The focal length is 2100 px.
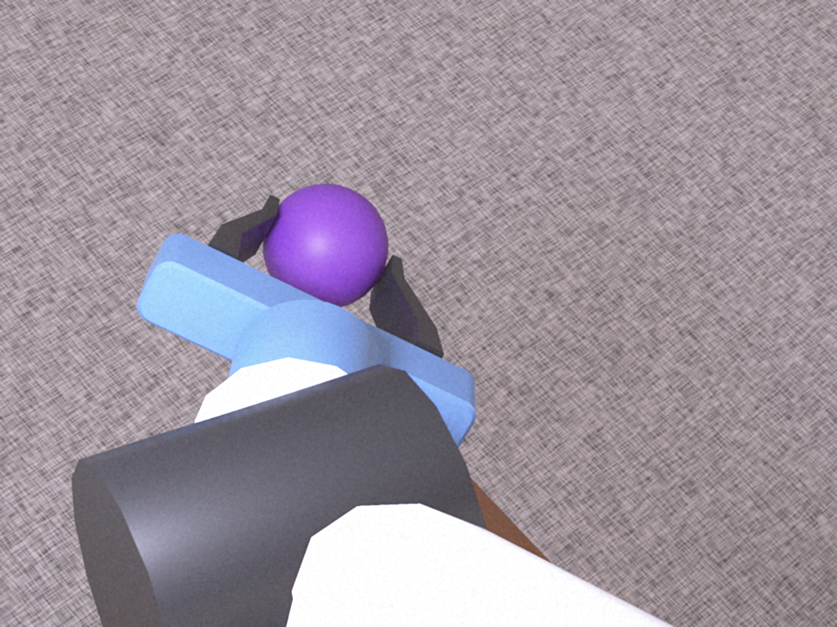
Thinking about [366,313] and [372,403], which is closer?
[372,403]

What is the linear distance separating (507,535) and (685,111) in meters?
1.282

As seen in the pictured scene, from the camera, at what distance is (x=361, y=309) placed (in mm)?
2155

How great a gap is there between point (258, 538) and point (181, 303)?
0.193 m

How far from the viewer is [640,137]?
2.342 metres

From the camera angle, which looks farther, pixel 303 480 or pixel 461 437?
pixel 461 437

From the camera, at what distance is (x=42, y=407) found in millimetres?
2031

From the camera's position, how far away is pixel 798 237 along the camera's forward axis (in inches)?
90.57

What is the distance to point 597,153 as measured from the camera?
7.607ft

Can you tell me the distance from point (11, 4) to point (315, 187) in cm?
144.7

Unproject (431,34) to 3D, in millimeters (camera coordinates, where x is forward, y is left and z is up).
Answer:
(2374, -15, 316)

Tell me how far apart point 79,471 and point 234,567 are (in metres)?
0.075

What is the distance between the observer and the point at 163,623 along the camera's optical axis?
2.117 ft

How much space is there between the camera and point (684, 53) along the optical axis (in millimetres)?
2422

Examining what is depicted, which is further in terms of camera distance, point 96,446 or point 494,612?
point 96,446

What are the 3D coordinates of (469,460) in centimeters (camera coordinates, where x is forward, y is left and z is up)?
(207.7, -5.1, -14.6)

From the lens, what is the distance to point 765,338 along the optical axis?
2219mm

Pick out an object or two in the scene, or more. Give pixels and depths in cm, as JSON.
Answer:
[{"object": "ball", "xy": [327, 243], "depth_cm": 91.8}]
